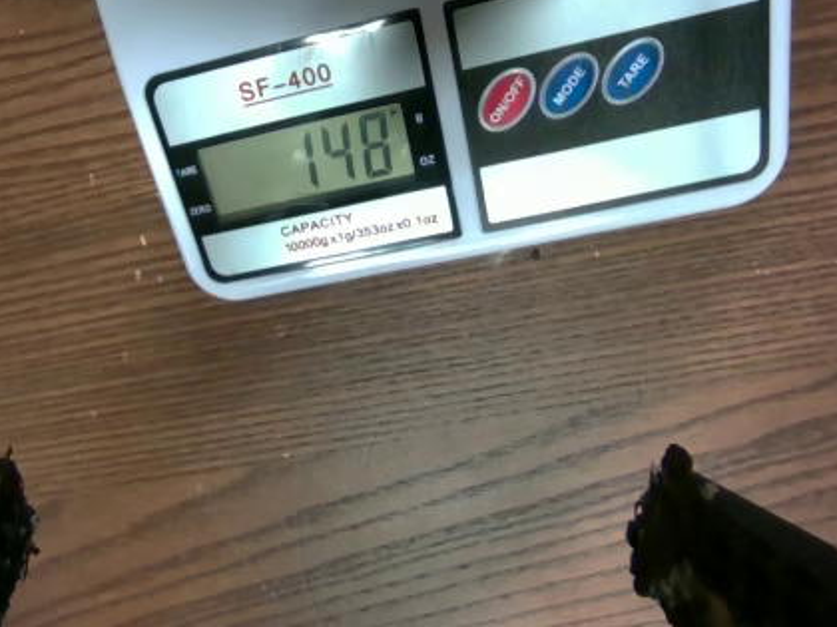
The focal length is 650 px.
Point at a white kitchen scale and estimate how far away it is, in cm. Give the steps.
Location: (485, 86)
Opposite edges: (132, 113), (787, 91)
Apparent size = sqrt((787 - 132)^2 + (113 - 91)^2) = 655 px
Real size ≈ 15.4 cm
Distance from the camera = focal length * real size / apparent size = 650 * 15.4 / 655 = 15.3 cm
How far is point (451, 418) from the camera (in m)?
0.197
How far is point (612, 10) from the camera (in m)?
0.143
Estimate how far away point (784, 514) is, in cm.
19.5
